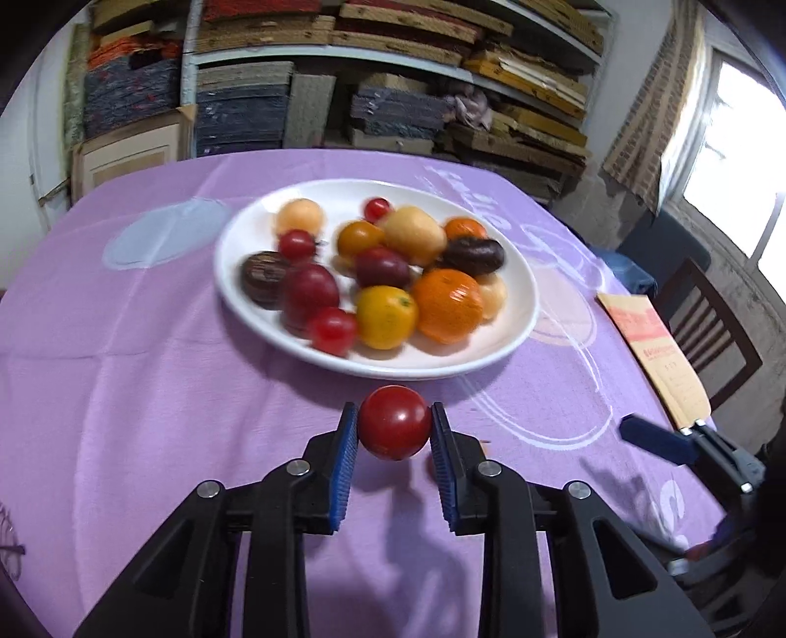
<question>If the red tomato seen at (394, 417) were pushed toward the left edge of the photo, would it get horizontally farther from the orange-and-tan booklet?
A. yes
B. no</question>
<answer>A</answer>
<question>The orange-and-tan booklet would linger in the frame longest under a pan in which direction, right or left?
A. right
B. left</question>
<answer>A</answer>
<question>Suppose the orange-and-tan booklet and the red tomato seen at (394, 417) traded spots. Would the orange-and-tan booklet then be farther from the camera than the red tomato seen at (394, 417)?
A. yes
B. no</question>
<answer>B</answer>
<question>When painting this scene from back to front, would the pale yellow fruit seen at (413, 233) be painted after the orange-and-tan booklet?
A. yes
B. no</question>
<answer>A</answer>
